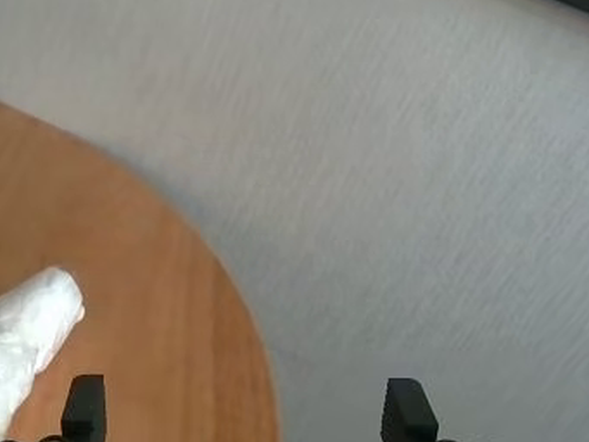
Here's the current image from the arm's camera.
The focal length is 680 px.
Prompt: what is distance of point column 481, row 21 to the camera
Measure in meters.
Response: 0.494 m.

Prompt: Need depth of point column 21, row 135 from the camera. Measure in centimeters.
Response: 53.2 cm.

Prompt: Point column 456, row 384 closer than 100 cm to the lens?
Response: Yes.

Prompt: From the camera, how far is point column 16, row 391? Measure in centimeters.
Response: 27.0 cm.

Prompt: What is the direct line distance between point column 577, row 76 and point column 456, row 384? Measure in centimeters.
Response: 27.4 cm.

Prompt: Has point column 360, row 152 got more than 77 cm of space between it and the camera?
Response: No.

